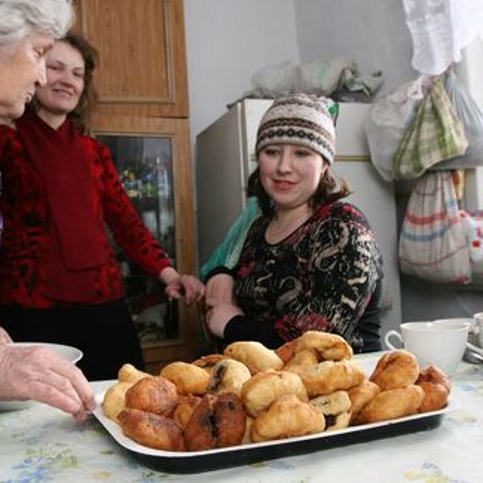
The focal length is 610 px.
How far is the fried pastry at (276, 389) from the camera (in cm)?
58.3
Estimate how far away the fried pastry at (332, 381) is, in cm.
61.6
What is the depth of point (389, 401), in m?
0.600
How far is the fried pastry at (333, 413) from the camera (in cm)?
58.8
